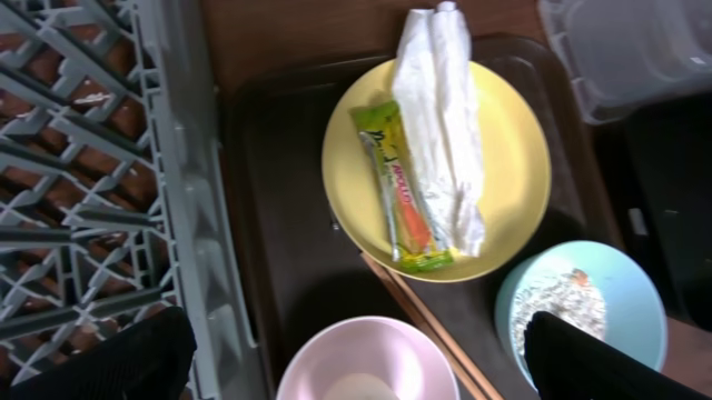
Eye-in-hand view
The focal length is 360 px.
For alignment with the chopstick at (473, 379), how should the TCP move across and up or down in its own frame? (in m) Go 0.092 m right and 0.182 m down.
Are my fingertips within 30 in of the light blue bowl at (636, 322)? yes
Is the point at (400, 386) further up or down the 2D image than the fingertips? The point at (400, 386) is further down in the 2D image.
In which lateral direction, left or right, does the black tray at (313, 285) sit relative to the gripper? I'm going with left.
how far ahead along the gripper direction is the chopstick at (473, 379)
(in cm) Approximately 12.3 cm.
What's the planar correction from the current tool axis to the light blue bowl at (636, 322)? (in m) Go 0.215 m right and 0.134 m down.
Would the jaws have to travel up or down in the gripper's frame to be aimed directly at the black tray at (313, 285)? Move the gripper down.
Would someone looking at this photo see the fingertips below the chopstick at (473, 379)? No.
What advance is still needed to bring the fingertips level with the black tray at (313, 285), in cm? 15.4 cm from the fingertips.
